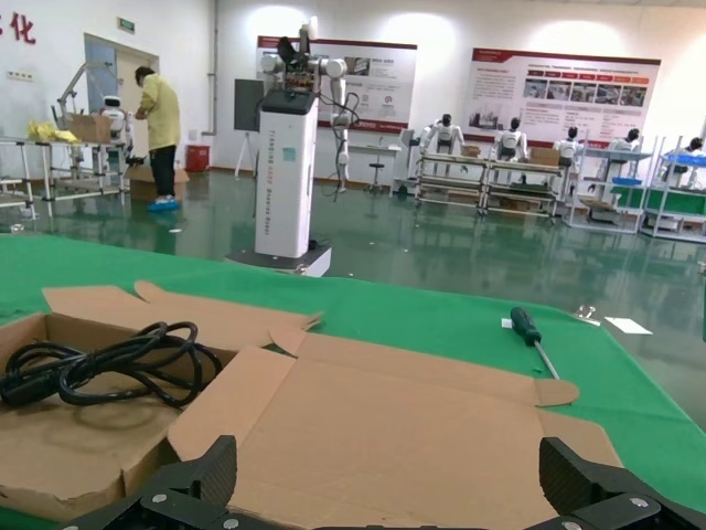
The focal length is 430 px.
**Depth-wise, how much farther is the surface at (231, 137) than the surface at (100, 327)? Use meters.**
6.38

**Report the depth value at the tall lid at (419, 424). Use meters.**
0.39

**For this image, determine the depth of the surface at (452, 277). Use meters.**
3.46

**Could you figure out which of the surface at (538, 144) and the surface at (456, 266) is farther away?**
surface at (538, 144)

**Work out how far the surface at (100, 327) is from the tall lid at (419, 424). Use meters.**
0.36

